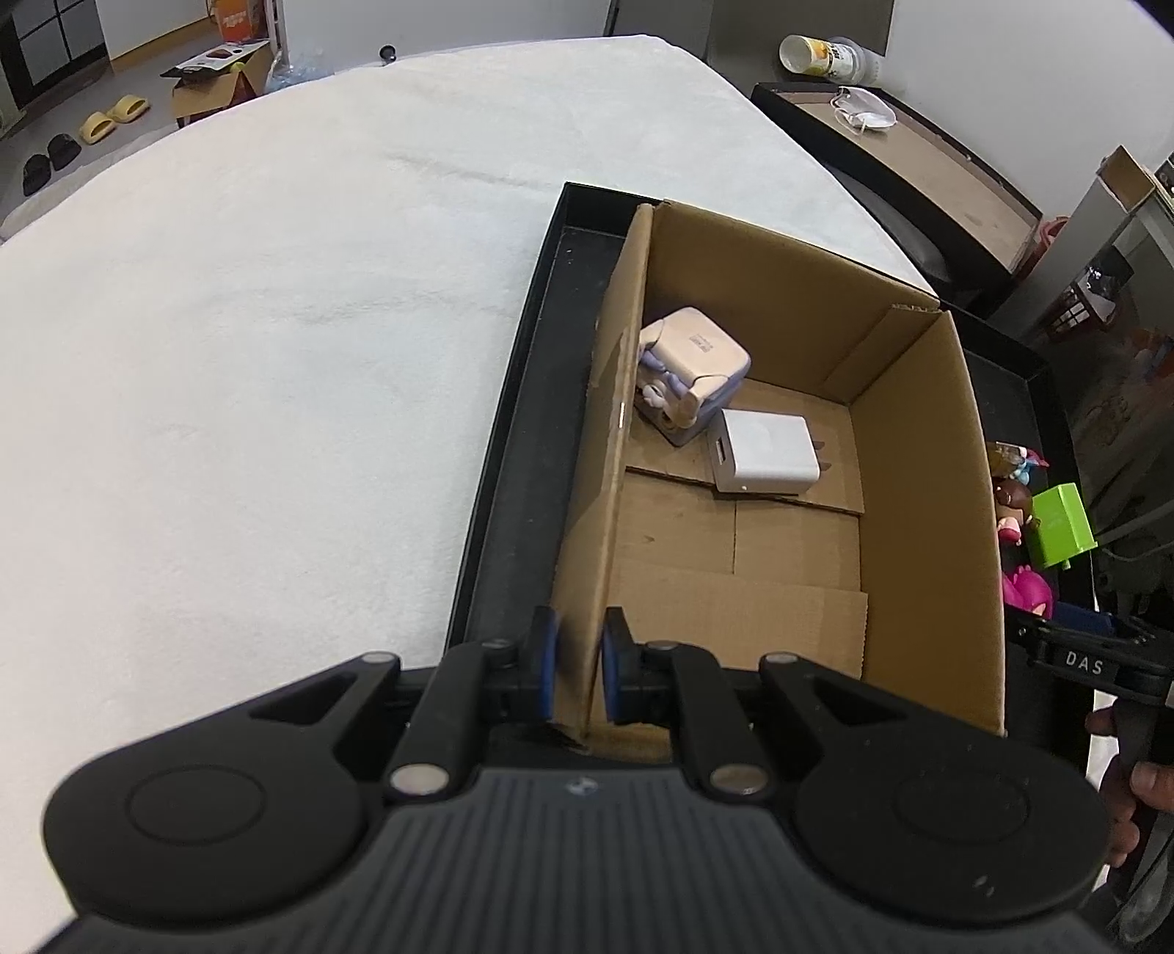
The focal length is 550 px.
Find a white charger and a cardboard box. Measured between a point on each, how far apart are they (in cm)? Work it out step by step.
White charger: pixel (767, 452), depth ≈ 23.4 cm
Cardboard box: pixel (924, 470), depth ≈ 21.2 cm
Gap in the image plane ≈ 7.3 cm
Depth gap = 23.4 - 21.2 = 2.2 cm
Straight-line distance = √(gap in the image plane² + depth gap²) = √(7.3² + 2.2²) = 7.6 cm
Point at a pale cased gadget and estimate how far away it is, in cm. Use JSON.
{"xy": [694, 370], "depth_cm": 22.0}
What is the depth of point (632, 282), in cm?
17.7
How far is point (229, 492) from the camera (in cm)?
22.4
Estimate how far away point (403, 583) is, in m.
0.22
